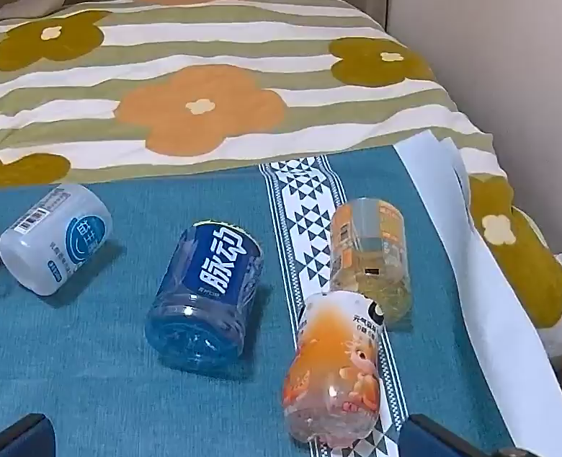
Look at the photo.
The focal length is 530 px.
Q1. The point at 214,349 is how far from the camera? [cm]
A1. That's 33.4cm.

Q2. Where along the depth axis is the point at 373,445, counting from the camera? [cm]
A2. Depth: 32.5cm.

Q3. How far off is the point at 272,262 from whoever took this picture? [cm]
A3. It's 43.1cm away.

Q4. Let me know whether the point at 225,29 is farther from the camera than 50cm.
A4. yes

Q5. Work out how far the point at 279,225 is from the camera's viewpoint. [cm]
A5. Close to 46.1cm.

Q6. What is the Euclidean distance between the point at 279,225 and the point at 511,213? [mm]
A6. Approximately 365mm.

